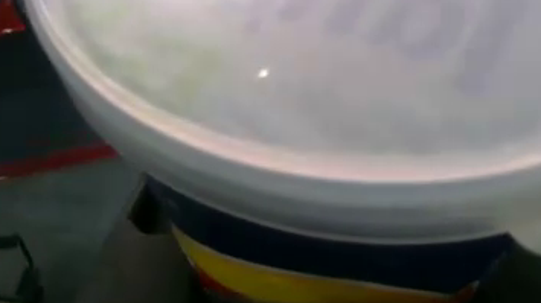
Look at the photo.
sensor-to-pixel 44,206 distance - 0.999 metres
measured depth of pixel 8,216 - 0.995 metres
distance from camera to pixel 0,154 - 0.916 metres
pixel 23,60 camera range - 0.941 metres
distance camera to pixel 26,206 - 0.999 metres
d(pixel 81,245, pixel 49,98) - 0.289 metres
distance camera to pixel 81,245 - 0.985 metres
